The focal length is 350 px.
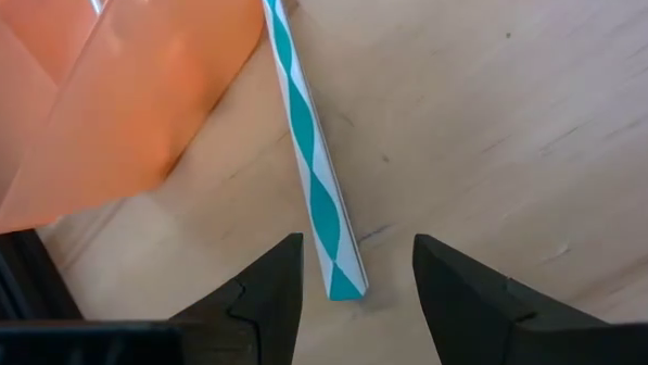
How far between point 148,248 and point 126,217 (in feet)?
0.066

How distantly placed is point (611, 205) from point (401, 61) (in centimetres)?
8.0

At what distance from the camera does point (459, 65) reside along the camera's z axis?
11.7cm

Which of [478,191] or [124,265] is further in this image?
[124,265]

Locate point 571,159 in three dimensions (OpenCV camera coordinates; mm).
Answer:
(77, -7, 107)

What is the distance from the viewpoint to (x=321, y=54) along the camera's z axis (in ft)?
0.441

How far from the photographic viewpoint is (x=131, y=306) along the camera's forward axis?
7.18 inches

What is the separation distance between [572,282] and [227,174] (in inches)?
5.27

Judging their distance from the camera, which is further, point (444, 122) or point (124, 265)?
point (124, 265)

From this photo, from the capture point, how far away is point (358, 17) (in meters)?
0.128

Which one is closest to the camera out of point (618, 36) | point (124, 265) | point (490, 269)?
point (490, 269)

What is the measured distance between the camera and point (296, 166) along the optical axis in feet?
0.464

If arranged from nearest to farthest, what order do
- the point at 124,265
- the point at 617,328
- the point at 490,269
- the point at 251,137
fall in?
the point at 617,328
the point at 490,269
the point at 251,137
the point at 124,265

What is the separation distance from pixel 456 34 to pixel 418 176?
0.049 metres

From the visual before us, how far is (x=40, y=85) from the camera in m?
0.192

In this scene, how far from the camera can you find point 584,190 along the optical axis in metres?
0.106

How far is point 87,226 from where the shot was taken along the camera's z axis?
191mm

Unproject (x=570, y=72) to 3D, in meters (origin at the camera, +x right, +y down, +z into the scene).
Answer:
(0.075, -0.034, 0.106)

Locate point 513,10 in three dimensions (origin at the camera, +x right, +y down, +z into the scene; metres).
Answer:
(0.060, -0.054, 0.110)

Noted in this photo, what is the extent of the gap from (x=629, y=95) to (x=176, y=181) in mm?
173

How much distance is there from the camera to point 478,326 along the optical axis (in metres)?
0.069

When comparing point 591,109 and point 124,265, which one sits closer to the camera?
point 591,109

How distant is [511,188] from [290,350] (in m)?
0.085
